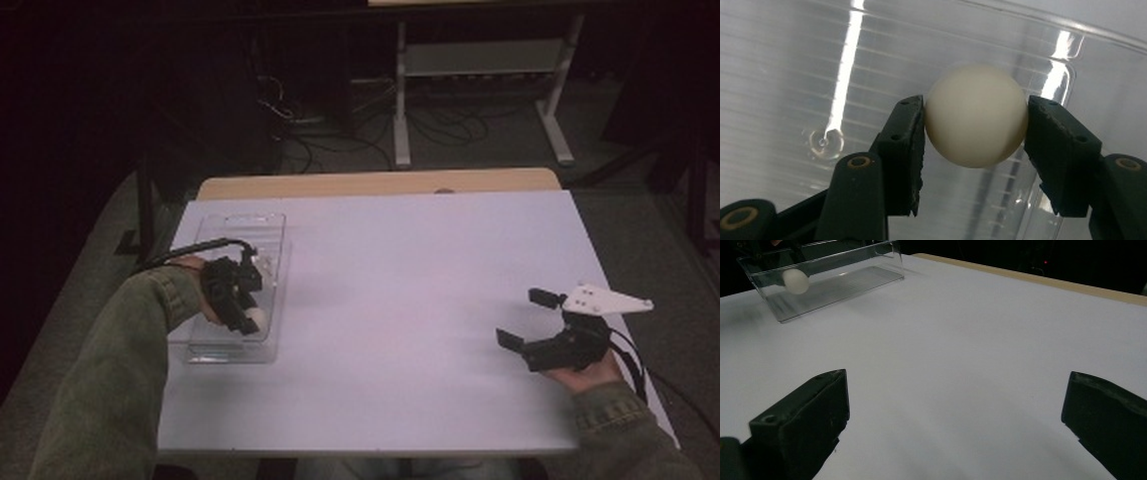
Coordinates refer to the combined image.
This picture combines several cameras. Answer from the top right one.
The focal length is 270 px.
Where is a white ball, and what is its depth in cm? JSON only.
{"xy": [975, 114], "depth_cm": 8.3}
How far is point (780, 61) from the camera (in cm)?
15.5
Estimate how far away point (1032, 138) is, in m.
0.093
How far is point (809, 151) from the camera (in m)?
0.166
